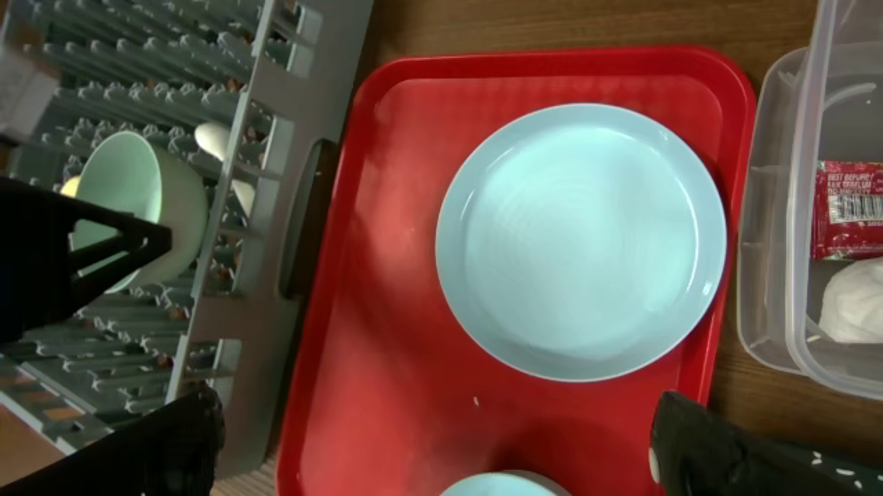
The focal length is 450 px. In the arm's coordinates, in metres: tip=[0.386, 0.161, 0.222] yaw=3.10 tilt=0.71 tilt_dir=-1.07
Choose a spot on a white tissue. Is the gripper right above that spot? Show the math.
White tissue: at (850, 323)
Where the gripper would land: (575, 351)
Error right in the image ≈ 0.135 m
Error up in the image ≈ 0.020 m
Image right, in the arm's axes = (cos(yaw), sin(yaw)) = (cos(3.10), sin(3.10)) = (-0.999, 0.042)
Image up, in the arm's axes = (-sin(yaw), cos(yaw)) = (-0.042, -0.999)
Move = error right × image right + error up × image up = 0.135 × (-0.999, 0.042) + 0.020 × (-0.042, -0.999) = (-0.136, -0.014) m
New position = tip + move = (0.386, 0.161) + (-0.136, -0.014) = (0.250, 0.147) m
Distance to move = √((-0.136)² + (-0.014)²) = 0.137 m
Lined up (within 0.02 m)? 0.137 ≥ 0.02, so no
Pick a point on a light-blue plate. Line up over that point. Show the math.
Light-blue plate: at (581, 234)
Where the gripper would land: (575, 351)
Error right in the image ≈ 0.007 m
Error up in the image ≈ 0.078 m
Image right, in the arm's axes = (cos(yaw), sin(yaw)) = (cos(3.10), sin(3.10)) = (-0.999, 0.042)
Image up, in the arm's axes = (-sin(yaw), cos(yaw)) = (-0.042, -0.999)
Move = error right × image right + error up × image up = 0.007 × (-0.999, 0.042) + 0.078 × (-0.042, -0.999) = (-0.010, -0.078) m
New position = tip + move = (0.386, 0.161) + (-0.010, -0.078) = (0.376, 0.083) m
Distance to move = √((-0.010)² + (-0.078)²) = 0.079 m
Lined up already (within 0.02 m)? 0.079 ≥ 0.02, so no
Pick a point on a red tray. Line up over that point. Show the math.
Red tray: at (415, 415)
Where the gripper would land: (575, 351)
Error right in the image ≈ -0.121 m
Error up in the image ≈ -0.053 m
Image right, in the arm's axes = (cos(yaw), sin(yaw)) = (cos(3.10), sin(3.10)) = (-0.999, 0.042)
Image up, in the arm's axes = (-sin(yaw), cos(yaw)) = (-0.042, -0.999)
Move = error right × image right + error up × image up = -0.121 × (-0.999, 0.042) + (-0.053) × (-0.042, -0.999) = (0.123, 0.048) m
New position = tip + move = (0.386, 0.161) + (0.123, 0.048) = (0.509, 0.209) m
Distance to move = √(0.123² + 0.048²) = 0.132 m
Lined up already (within 0.02 m)? 0.132 ≥ 0.02, so no
